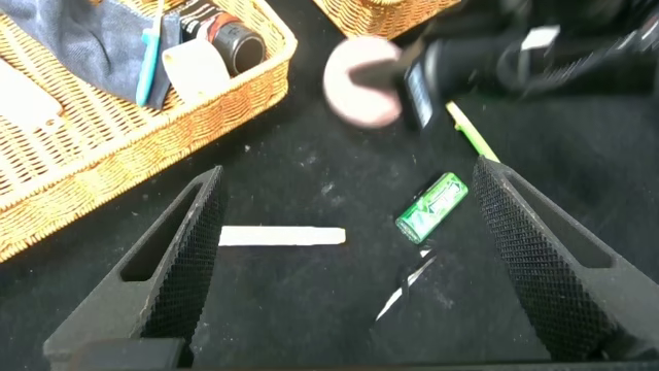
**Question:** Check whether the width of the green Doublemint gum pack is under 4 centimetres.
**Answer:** yes

